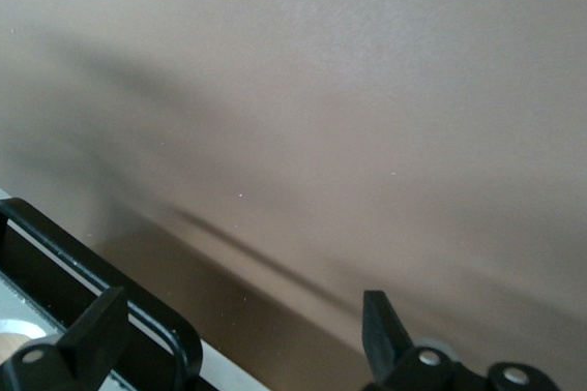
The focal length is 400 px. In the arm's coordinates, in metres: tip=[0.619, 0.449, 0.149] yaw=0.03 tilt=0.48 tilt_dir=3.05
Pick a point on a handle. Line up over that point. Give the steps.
Handle: pixel (98, 265)
Going straight down, the gripper lands at: (351, 221)
Offset right in the picture: about -0.091 m
Offset up in the picture: about 0.001 m
Picture right, in the arm's axes = (cos(yaw), sin(yaw)) = (cos(0.03), sin(0.03)) = (1.000, 0.030)
Picture up, in the arm's axes = (-sin(yaw), cos(yaw)) = (-0.030, 1.000)
Move = offset right * picture right + offset up * picture up = -0.091 * (1.000, 0.030) + 0.001 * (-0.030, 1.000) = (-0.091, -0.002) m
Target = tip + move = (0.619, 0.449) + (-0.091, -0.002) = (0.528, 0.447) m
Distance to move = sqrt((-0.091)^2 + (-0.002)^2) = 0.091 m
Already lined up (within 0.02 m)? 0.091 >= 0.02, so no
